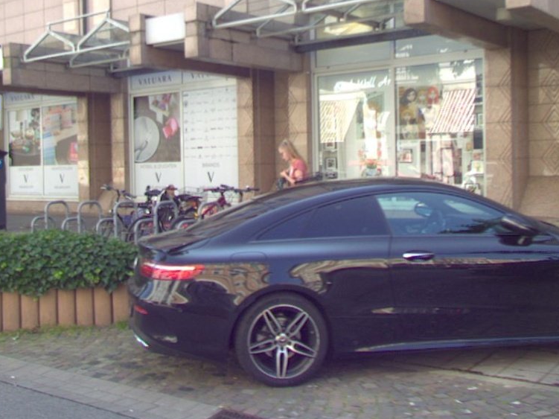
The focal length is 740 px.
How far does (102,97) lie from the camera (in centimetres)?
1918

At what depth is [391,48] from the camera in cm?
1411

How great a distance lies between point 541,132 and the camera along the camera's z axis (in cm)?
1319

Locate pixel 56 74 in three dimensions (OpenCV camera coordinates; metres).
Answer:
(-5.11, -3.01, 16.42)

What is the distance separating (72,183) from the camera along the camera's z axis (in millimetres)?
19574

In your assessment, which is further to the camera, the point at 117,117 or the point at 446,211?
the point at 117,117

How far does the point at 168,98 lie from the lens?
17492mm

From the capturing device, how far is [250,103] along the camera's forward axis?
15789 mm

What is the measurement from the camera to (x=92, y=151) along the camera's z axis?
62.3ft

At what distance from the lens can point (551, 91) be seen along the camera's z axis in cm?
1310

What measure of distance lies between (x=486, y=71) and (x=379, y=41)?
6.43 ft

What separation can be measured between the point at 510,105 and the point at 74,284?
8.36m

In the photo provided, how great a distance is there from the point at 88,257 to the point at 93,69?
1093cm

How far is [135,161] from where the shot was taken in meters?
18.2

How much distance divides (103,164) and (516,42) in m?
10.9

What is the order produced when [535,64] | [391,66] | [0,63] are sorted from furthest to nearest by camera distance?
[0,63] > [391,66] > [535,64]

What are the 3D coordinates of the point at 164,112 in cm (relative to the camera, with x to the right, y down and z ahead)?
(-277, -226, 1754)

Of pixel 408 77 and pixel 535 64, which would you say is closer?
pixel 535 64

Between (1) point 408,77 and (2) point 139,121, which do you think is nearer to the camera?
(1) point 408,77

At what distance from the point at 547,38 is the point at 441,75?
194 cm

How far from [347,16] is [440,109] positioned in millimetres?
2826

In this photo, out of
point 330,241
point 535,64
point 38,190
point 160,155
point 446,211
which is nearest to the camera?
point 330,241

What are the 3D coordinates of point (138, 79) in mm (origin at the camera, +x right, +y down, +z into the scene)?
(-3489, -3120, 17934)
